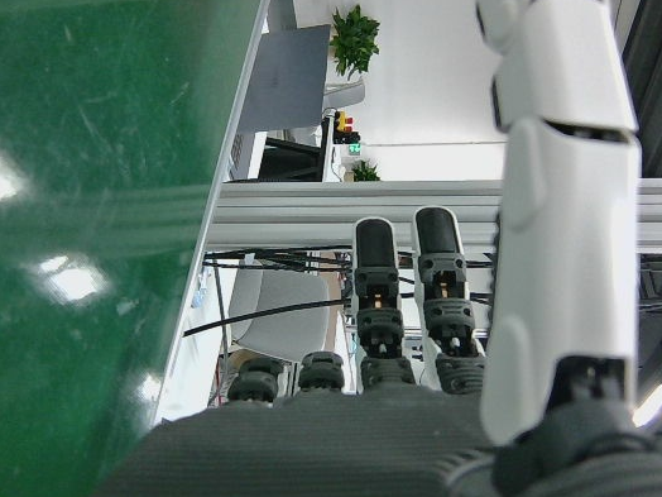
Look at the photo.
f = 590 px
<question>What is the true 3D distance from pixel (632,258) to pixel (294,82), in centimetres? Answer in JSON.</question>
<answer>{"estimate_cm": 122.2}</answer>
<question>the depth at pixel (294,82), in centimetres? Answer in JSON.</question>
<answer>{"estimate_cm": 123.8}</answer>
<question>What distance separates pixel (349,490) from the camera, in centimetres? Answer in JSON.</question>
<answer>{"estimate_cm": 8.1}</answer>
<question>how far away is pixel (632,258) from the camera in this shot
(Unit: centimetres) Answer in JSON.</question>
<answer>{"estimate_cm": 7.3}</answer>
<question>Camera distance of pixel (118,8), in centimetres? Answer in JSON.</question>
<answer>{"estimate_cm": 23.6}</answer>
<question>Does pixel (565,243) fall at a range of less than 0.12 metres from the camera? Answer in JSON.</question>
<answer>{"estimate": true}</answer>
